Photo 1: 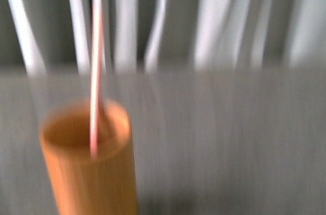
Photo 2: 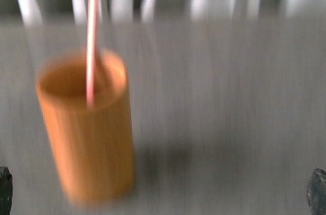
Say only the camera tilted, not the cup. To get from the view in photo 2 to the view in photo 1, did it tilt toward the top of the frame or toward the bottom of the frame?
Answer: Toward the top of the frame
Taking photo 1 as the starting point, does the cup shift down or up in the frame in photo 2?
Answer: Up
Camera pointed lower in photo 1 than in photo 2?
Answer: No
